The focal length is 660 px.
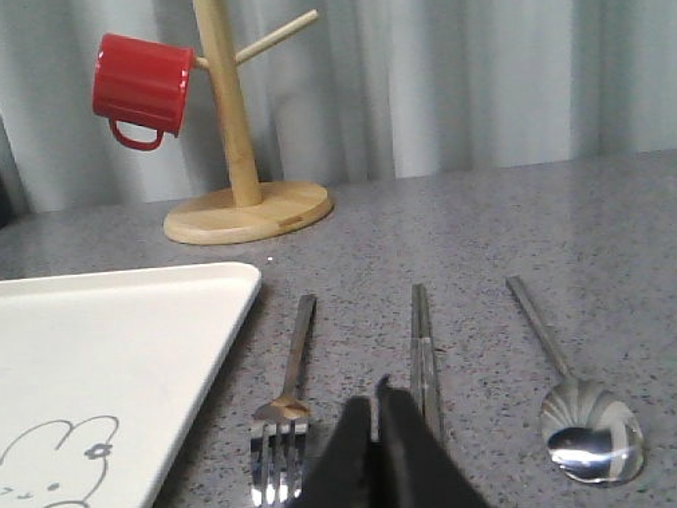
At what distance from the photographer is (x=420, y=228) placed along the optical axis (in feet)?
1.68

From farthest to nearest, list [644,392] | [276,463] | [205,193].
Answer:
1. [205,193]
2. [644,392]
3. [276,463]

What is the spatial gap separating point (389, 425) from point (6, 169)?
703 mm

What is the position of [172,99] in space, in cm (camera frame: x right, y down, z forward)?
(-12.9, -12.0, 52.3)

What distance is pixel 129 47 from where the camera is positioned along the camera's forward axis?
1.684 feet

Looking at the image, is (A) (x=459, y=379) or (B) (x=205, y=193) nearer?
(A) (x=459, y=379)

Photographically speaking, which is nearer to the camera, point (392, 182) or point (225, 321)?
point (225, 321)

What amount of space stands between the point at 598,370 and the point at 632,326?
0.05 m

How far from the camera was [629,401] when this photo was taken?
277 mm

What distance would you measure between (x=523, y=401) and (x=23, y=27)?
0.60m

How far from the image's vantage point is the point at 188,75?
0.53 metres

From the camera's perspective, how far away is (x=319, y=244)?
50.8 centimetres

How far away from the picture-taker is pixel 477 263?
0.44m

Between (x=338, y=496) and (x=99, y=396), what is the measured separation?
0.941 feet

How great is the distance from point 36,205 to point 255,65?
27.7cm

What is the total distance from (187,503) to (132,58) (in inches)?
14.44

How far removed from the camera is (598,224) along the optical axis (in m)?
0.47

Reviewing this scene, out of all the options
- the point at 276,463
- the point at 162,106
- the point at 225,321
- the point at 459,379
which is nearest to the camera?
the point at 276,463

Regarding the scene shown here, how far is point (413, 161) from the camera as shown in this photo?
2.152 feet

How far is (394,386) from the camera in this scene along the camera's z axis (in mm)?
310

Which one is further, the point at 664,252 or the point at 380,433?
the point at 664,252

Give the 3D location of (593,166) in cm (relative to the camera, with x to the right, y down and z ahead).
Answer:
(23.8, -8.1, 61.0)

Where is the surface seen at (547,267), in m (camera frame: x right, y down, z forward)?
(0.133, 0.009, 0.415)
